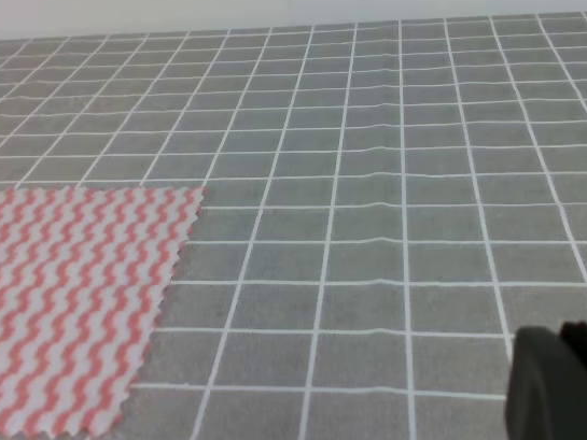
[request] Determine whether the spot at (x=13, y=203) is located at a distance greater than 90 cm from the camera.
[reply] Nope
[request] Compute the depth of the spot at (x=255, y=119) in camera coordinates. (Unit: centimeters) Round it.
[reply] 55 cm
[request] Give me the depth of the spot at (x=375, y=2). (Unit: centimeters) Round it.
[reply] 71 cm
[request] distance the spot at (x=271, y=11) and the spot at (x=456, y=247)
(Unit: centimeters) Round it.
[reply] 44 cm
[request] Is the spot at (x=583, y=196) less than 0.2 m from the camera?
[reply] Nope
